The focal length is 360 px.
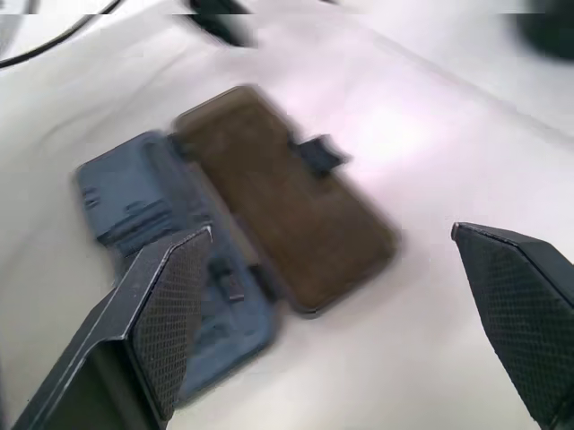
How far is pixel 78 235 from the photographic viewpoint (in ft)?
0.85

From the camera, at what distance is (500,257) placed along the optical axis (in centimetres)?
7.9

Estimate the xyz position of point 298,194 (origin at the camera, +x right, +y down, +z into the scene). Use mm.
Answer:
(11, -13, 241)

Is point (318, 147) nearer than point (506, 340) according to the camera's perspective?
No

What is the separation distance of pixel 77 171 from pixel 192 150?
95 millimetres

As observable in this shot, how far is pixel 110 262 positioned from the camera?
24.0 centimetres

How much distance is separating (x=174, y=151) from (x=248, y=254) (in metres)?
0.11

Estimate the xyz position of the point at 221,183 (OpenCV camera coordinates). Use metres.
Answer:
(-0.044, -0.023, 0.257)

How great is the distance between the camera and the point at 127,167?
0.901ft

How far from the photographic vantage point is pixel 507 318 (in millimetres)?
76

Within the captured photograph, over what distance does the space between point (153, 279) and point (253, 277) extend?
0.489 ft

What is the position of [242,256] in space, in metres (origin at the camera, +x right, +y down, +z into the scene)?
(-0.025, 0.026, 0.220)

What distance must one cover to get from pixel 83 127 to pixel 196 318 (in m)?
0.31

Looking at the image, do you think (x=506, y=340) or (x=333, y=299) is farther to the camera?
(x=333, y=299)

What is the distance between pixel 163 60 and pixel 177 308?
363mm

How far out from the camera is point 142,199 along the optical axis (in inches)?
10.06

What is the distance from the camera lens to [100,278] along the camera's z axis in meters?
0.24

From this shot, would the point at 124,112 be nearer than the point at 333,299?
No

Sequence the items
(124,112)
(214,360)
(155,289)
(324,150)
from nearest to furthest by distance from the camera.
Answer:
(155,289), (214,360), (324,150), (124,112)

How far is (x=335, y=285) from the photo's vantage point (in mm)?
203

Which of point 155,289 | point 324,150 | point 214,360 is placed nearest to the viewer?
point 155,289

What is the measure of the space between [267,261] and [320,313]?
0.147 ft

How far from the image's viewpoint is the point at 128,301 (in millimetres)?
62
